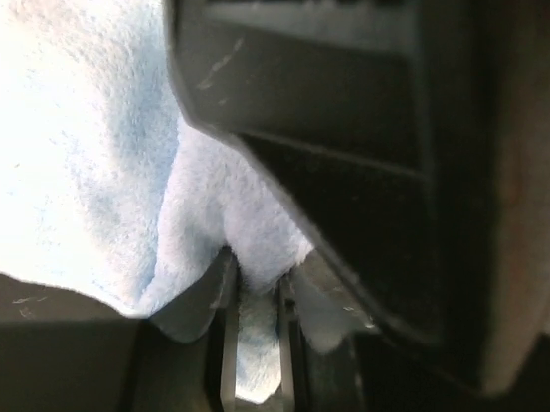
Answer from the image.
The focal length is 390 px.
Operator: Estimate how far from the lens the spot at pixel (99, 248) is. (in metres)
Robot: 0.145
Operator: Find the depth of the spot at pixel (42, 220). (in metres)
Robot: 0.143
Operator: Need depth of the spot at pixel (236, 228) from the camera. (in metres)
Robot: 0.129
